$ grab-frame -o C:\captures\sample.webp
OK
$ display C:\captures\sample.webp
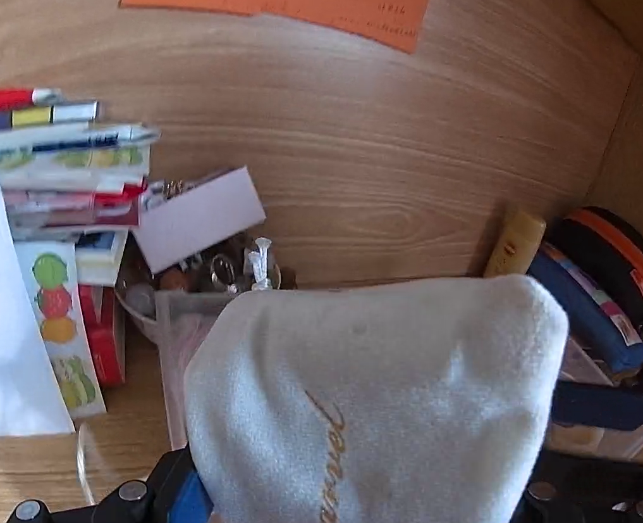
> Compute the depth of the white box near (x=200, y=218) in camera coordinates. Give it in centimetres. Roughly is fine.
21 cm
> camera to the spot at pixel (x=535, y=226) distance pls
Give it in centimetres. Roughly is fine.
35 cm
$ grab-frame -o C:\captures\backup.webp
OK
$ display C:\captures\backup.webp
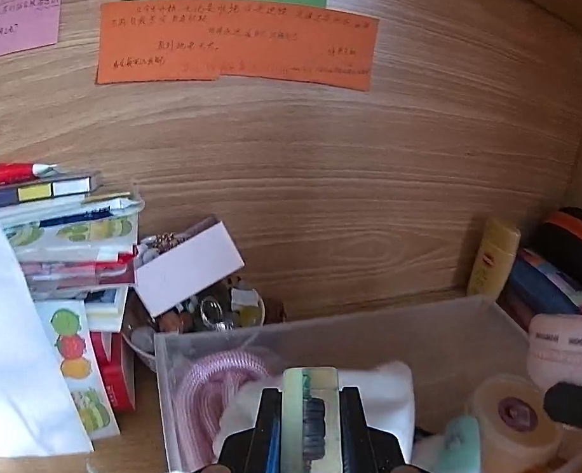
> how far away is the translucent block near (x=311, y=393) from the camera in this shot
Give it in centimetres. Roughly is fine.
11 cm
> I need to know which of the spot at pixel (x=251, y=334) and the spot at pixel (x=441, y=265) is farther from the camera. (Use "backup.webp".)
the spot at pixel (x=441, y=265)
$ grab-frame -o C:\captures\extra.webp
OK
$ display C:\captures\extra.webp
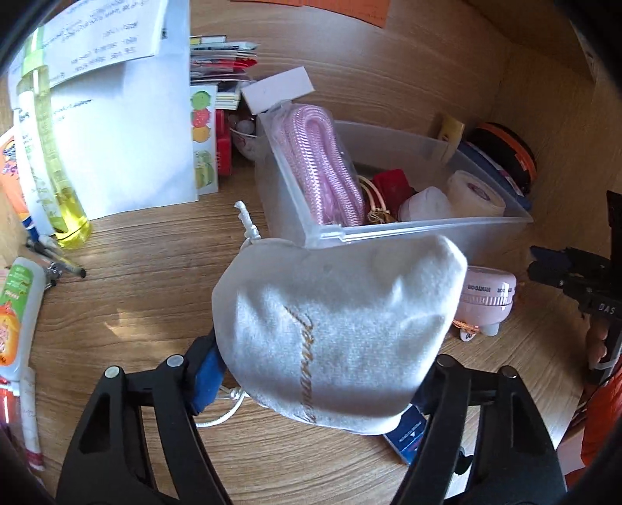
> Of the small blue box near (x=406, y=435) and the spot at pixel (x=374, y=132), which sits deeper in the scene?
the spot at pixel (x=374, y=132)
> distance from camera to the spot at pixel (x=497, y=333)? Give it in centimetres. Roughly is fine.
16 cm
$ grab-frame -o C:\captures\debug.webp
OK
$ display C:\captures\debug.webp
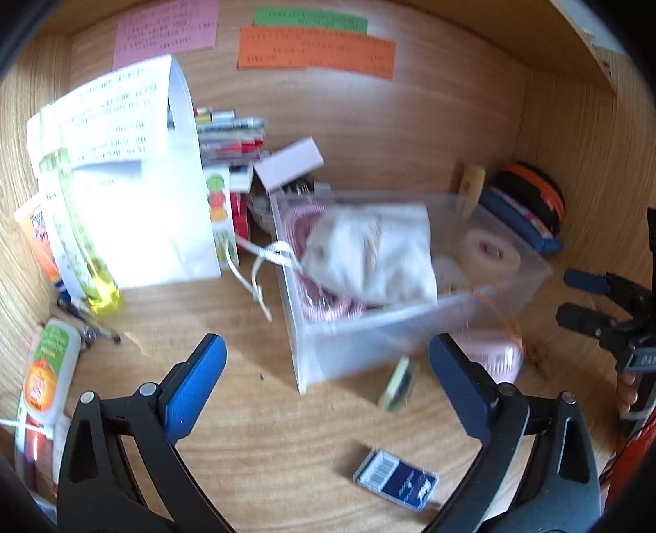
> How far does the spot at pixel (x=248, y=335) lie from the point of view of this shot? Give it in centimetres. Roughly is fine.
20 cm
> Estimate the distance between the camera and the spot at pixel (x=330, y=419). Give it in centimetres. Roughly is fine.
15 cm
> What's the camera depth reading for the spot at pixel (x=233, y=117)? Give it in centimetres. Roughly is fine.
23 cm
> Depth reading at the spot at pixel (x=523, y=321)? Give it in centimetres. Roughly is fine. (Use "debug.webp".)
23 cm
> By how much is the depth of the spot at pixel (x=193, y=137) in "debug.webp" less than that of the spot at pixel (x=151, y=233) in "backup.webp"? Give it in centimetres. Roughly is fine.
15 cm
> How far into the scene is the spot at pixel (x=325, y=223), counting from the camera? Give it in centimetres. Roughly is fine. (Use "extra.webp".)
15 cm
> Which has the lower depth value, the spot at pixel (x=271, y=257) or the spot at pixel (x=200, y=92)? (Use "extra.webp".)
the spot at pixel (x=271, y=257)
